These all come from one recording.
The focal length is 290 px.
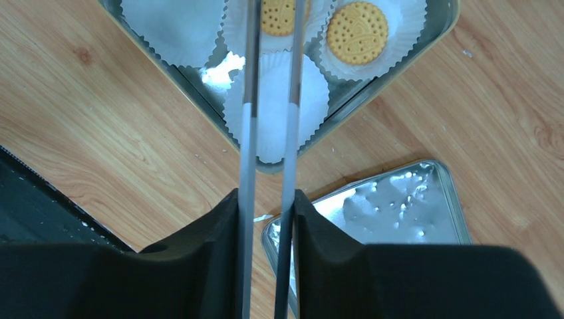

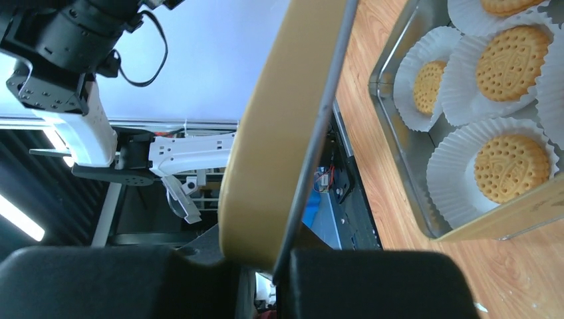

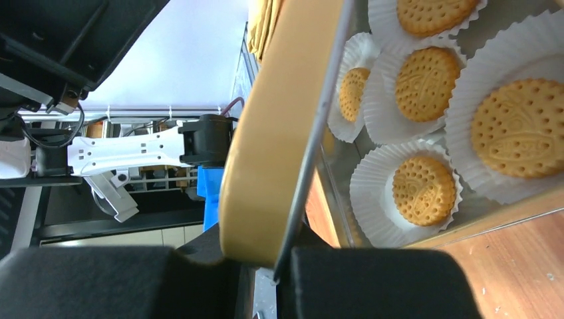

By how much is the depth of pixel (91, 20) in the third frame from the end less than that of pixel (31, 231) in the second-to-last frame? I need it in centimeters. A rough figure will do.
253 cm.

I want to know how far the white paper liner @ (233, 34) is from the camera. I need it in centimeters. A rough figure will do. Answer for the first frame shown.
22 cm.

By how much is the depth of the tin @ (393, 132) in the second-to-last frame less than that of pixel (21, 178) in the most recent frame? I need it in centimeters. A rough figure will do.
15 cm.

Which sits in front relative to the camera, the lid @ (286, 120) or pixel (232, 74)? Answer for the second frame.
The lid @ (286, 120).

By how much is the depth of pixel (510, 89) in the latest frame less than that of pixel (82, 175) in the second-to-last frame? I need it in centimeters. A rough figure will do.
34 cm.

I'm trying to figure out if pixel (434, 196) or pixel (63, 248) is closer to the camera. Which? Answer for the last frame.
Pixel (63, 248).

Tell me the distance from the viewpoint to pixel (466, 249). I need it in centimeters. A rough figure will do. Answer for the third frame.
18 cm.

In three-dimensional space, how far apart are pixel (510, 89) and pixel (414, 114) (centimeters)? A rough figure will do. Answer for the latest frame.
6 cm.

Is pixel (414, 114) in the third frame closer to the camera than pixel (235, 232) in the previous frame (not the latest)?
No.

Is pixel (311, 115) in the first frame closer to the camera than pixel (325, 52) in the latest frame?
No.

